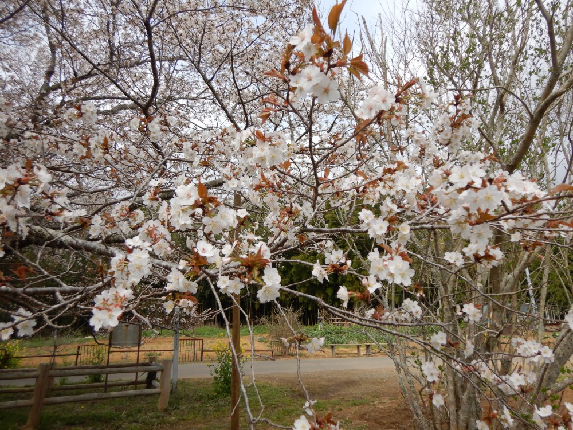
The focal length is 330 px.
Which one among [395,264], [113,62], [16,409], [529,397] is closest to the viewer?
[395,264]

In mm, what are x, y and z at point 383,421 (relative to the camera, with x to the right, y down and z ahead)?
(1311, 2789, 4512)

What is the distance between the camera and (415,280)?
14.9 ft

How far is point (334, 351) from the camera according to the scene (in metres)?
10.2

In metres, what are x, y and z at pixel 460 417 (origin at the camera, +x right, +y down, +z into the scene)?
(1.59, 1.84, 3.04)

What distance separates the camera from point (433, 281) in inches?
177

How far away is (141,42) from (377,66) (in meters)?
2.92

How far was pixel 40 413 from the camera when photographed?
14.0 feet

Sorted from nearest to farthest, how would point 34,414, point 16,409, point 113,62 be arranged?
point 113,62 → point 34,414 → point 16,409

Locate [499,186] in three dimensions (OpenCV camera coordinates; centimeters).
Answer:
(74, -10, 116)

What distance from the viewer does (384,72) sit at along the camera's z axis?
3.95 metres

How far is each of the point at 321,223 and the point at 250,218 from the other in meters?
0.81

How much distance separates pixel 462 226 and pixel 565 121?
365cm

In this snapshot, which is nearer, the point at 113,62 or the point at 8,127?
the point at 8,127

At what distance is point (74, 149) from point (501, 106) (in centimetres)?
379

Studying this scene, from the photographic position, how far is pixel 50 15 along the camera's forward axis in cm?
359

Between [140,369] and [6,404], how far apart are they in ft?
4.99

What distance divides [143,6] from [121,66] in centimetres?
75

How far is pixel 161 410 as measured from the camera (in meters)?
4.96

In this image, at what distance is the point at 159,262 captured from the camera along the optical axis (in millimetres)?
2059

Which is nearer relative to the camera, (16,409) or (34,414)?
(34,414)

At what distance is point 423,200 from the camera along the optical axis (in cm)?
184

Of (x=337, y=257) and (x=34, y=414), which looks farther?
(x=34, y=414)
